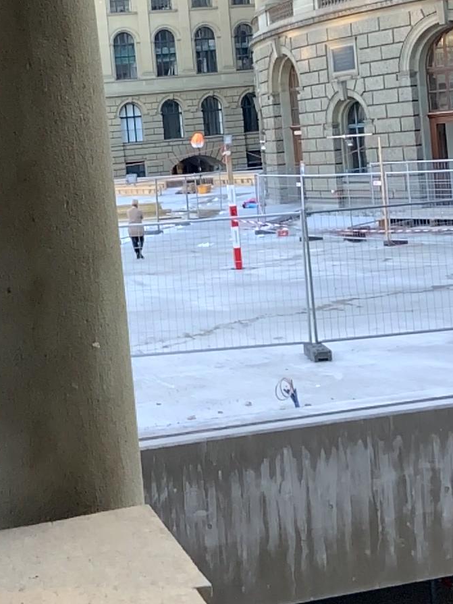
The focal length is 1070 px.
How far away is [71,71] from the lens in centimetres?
202

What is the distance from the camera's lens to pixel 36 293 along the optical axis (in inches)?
79.5

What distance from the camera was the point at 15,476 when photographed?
205 centimetres

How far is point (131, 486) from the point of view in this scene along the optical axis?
217 cm

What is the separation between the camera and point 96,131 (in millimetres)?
2062

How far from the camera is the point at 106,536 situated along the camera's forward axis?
6.17 ft
